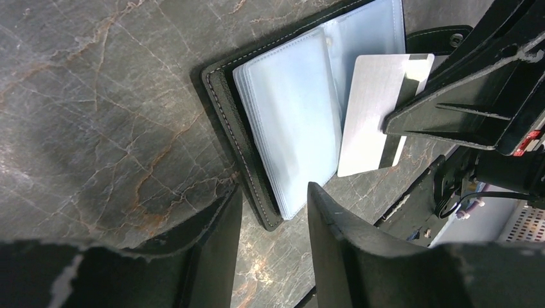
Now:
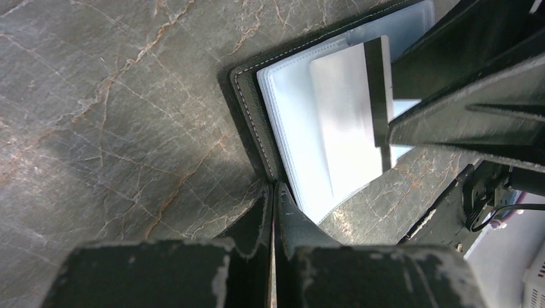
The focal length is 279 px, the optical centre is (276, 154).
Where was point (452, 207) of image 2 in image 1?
[424, 194]
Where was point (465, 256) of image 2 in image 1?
[433, 242]
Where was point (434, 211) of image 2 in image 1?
[408, 196]
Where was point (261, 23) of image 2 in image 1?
out of view
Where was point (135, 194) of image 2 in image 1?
[127, 144]
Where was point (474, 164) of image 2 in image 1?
[445, 155]
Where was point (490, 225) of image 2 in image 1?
[455, 215]
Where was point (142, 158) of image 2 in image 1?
[137, 108]
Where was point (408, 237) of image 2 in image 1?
[384, 219]
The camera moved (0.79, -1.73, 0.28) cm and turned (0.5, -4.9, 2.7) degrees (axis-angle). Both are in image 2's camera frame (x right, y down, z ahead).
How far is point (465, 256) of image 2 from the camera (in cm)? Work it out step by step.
In image 1: (433, 242)
Lens distortion: small
Without the rotation = (433, 242) rotated by (-0.5, 4.9, -2.7) degrees = (471, 241)
Parallax in y = 241 - 256 = -15 px
Pixels from centre = 241 - 154 = 87 px
Depth = (focal length * move down - pixels from centre * move ahead) / parallax = (279 * (-1.73) - 87 * 0.28) / (-15) = (-482.67 - 24.36) / (-15) = -507.03 / (-15) = 33.8 cm
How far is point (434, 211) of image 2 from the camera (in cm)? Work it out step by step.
In image 1: (408, 196)
Lens distortion: small
Without the rotation = (408, 196) rotated by (-0.5, 4.9, -2.7) degrees = (441, 193)
Parallax in y = 193 - 211 = -18 px
Pixels from centre = 193 - 154 = 39 px
Depth = (focal length * move down - pixels from centre * move ahead) / parallax = (279 * (-1.73) - 39 * 0.28) / (-18) = (-482.67 - 10.92) / (-18) = -493.59 / (-18) = 27.4 cm
